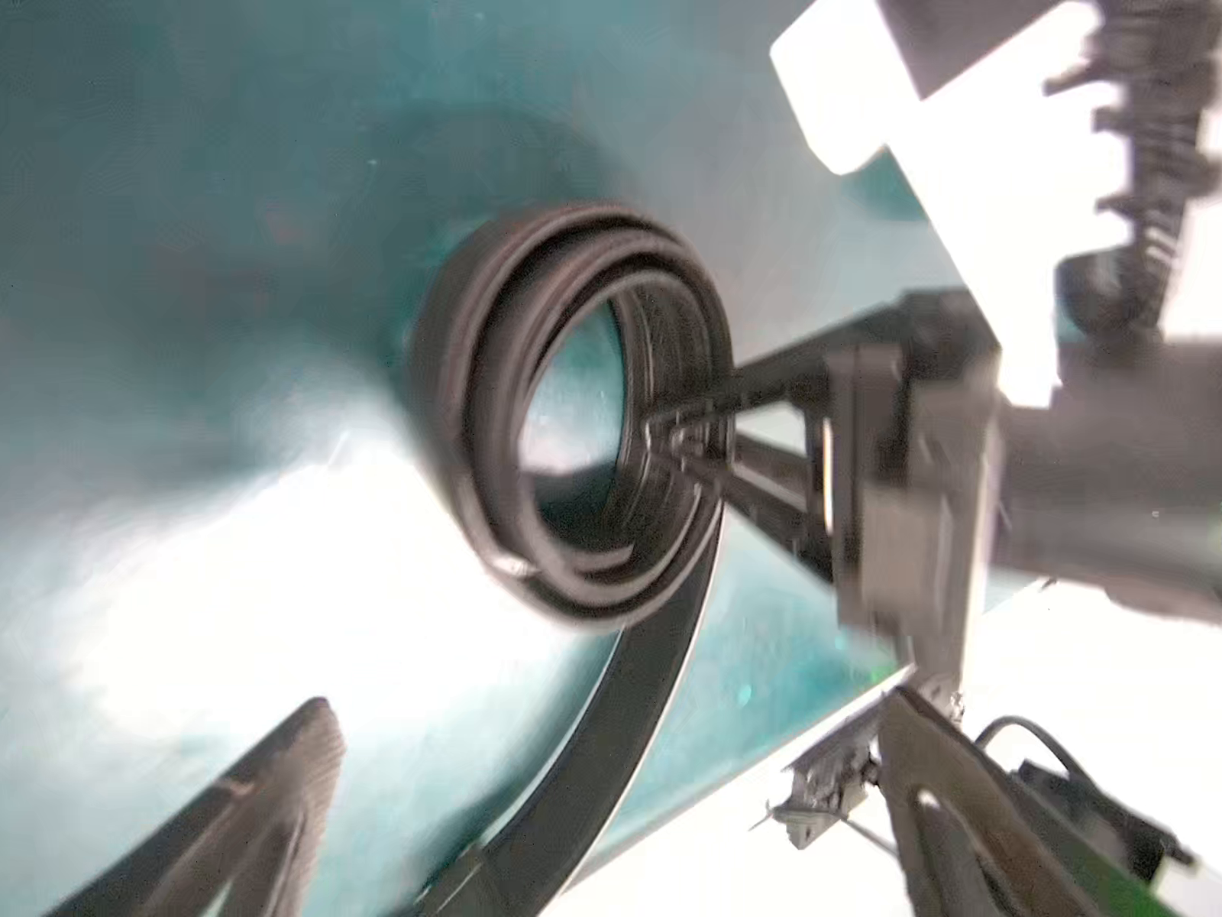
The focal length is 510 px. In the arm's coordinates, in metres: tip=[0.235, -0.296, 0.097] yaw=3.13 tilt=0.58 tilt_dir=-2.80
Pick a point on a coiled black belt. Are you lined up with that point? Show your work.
Coiled black belt: pixel (498, 413)
Spot straight below the gripper: (447, 545)
Error right in the picture ≈ 0.003 m
Error up in the picture ≈ 0.048 m
Picture right, in the arm's axes = (cos(yaw), sin(yaw)) = (cos(3.13), sin(3.13)) = (-1.000, 0.012)
Picture up, in the arm's axes = (-sin(yaw), cos(yaw)) = (-0.012, -1.000)
Move = error right * picture right + error up * picture up = 0.003 * (-1.000, 0.012) + 0.048 * (-0.012, -1.000) = (-0.004, -0.048) m
Target = tip + move = (0.235, -0.296) + (-0.004, -0.048) = (0.231, -0.344) m
Distance to move = sqrt((-0.004)^2 + (-0.048)^2) = 0.048 m
Lined up (within 0.02 m)? 0.048 >= 0.02, so no
